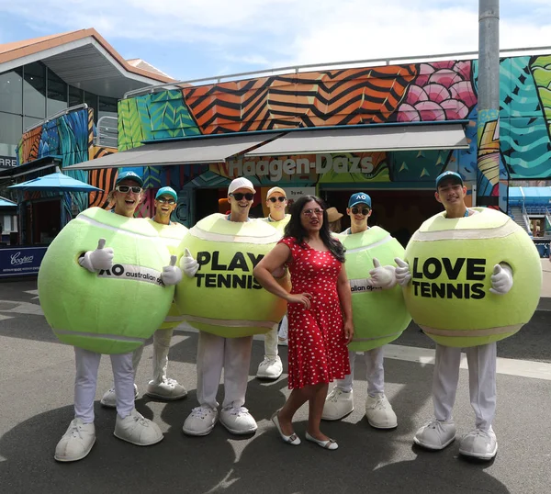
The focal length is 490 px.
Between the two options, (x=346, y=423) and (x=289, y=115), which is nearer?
(x=346, y=423)

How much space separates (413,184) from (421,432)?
7.48m

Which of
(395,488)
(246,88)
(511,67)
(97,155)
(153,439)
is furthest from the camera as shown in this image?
(97,155)

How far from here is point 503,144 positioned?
955cm

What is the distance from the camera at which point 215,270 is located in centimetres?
359

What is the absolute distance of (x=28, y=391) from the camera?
190 inches

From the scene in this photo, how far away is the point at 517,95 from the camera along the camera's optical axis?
9492mm

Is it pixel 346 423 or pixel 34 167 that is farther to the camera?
pixel 34 167

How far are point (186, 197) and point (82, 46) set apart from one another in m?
13.6

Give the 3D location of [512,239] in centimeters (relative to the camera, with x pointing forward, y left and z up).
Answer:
(329, -159, 5)

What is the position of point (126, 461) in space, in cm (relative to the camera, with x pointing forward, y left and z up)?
(337, 102, -147)

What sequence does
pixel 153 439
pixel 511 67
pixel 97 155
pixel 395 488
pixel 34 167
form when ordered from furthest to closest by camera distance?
pixel 34 167 → pixel 97 155 → pixel 511 67 → pixel 153 439 → pixel 395 488

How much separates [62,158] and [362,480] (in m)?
16.4

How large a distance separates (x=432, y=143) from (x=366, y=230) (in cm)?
500

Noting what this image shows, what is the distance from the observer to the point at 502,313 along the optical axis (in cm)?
324

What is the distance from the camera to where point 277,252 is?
3.45m

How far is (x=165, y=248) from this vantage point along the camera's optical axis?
3.70m

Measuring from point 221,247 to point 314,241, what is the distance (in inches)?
26.9

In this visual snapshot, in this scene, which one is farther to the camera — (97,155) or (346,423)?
(97,155)

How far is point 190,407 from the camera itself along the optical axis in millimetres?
4410

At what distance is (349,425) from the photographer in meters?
4.01

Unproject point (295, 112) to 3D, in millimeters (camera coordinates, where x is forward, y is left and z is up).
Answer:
(10945, -439, 2990)

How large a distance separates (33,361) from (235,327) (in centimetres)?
352
